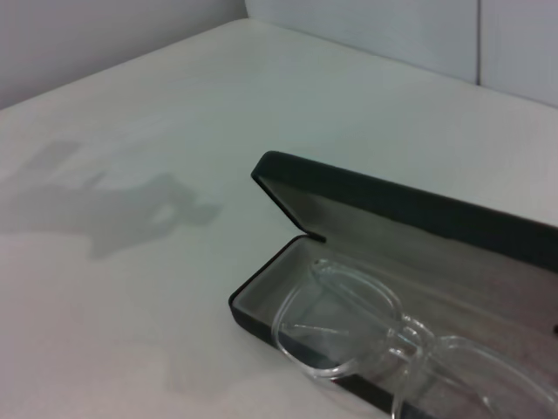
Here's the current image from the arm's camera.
Prompt: Estimate depth: point <453, 32>. Report lengths in inches.
Response: Point <453, 32> sits about 17.5 inches away.

Prompt: dist point <453, 32> to point <113, 113>? Report lengths in inches.
Response: About 13.5 inches, straight-line.

Prompt: From the camera, how far is point <113, 113>? Report lengths in inches.
Response: Somewhere near 21.9 inches.

Prompt: Checking: how far is point <219, 230> from my camera right now? Report lengths in inches.
Response: Around 14.1 inches.

Prompt: For this image, determine the depth of point <14, 196>. Report lengths in inches.
Response: Somewhere near 17.5 inches.

Prompt: What depth would a depth sensor at the camera report for point <456, 269>? Report lengths in inches.
Response: About 9.0 inches from the camera.

Prompt: Point <538, 334> is how far from the camera? Report lengths in inches.
Response: Approximately 9.2 inches.

Prompt: How far from the camera would you say point <178, 79> is? Report lengths in inches.
Response: It's roughly 23.8 inches from the lens.

